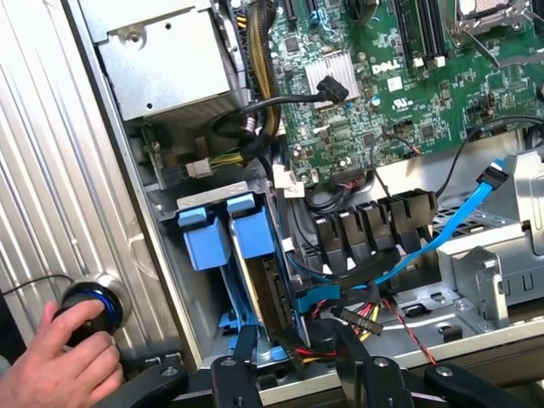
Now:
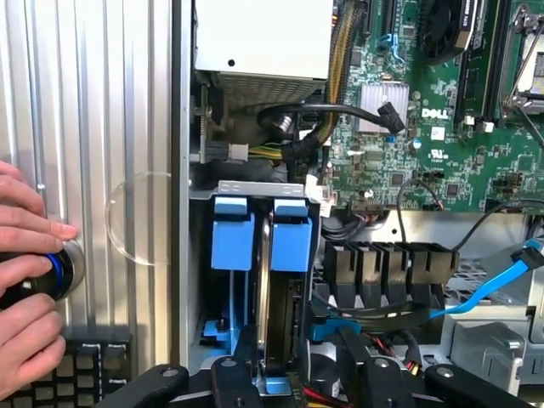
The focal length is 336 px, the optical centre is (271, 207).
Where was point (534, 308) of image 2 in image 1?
[528, 222]
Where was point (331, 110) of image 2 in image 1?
[264, 105]
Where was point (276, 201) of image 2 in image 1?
[228, 201]
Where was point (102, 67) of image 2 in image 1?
[87, 129]
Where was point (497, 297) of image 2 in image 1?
[492, 221]
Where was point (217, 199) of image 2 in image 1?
[180, 214]
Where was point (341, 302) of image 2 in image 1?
[334, 268]
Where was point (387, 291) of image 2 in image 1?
[375, 246]
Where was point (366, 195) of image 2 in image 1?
[342, 163]
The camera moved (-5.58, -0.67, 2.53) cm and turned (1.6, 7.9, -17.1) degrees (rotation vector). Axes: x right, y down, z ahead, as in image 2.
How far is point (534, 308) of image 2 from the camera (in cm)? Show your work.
In image 1: (528, 222)
Lens distortion: small
Without the rotation = (528, 222) rotated by (-1.6, -7.9, 17.1) degrees = (447, 292)
Disparity in x = 447 - 534 = -87 px
Pixels from centre = 447 - 271 = 176 px
Depth = (focal length * move right - pixels from centre * move ahead) / disparity = (336 * (-5.58) - 176 * 2.53) / (-87) = (-1874.88 - 445.28) / (-87) = -2320.16 / (-87) = 26.7 cm
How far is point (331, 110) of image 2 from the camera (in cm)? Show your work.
In image 1: (264, 105)
Lens distortion: small
Without the rotation = (264, 105) rotated by (-1.6, -7.9, 17.1) degrees = (247, 110)
Disparity in x = 247 - 331 = -84 px
Pixels from centre = 247 - 271 = -24 px
Depth = (focal length * move right - pixels from centre * move ahead) / disparity = (336 * (-5.58) - (-24) * 2.53) / (-84) = (-1874.88 - (-60.72)) / (-84) = -1814.16 / (-84) = 21.6 cm
